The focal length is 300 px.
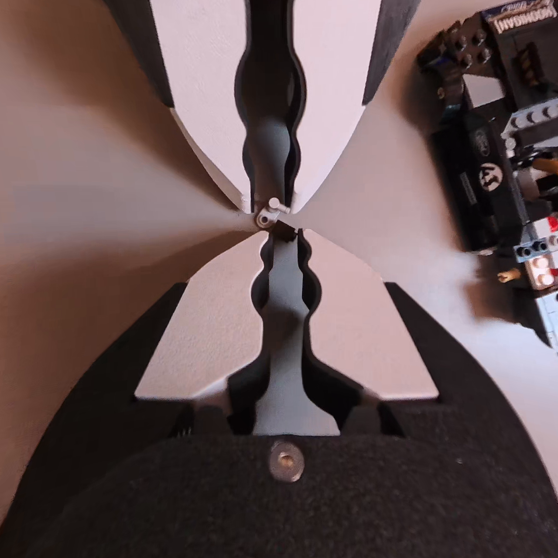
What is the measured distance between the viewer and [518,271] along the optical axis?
144 millimetres

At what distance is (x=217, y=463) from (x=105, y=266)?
0.421 ft

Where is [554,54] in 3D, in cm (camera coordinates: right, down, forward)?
(11.6, -9.4, 11.3)

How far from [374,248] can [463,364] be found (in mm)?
90

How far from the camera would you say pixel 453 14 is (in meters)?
0.144

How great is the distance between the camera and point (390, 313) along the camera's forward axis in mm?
84

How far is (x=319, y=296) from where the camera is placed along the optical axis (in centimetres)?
9.1

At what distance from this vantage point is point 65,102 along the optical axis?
0.142 m

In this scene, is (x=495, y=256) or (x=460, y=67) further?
(x=495, y=256)

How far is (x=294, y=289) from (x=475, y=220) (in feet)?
0.324

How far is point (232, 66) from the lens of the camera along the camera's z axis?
90 mm

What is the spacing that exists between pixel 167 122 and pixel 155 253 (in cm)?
6.6

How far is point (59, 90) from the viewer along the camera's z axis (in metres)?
0.142

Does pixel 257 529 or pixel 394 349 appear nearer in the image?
pixel 257 529

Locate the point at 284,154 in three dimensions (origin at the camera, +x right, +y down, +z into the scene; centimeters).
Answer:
(0.4, -6.5, 14.8)

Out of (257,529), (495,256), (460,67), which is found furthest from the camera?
(495,256)

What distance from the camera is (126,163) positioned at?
14.6cm

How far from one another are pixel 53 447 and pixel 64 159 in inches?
5.49

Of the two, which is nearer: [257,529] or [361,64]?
[257,529]

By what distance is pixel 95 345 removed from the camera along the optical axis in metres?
0.152

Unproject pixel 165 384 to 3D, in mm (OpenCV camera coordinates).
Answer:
(-25, 23, 69)

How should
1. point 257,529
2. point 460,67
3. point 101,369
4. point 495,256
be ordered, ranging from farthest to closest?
1. point 495,256
2. point 460,67
3. point 101,369
4. point 257,529

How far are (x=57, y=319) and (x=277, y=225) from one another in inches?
4.58
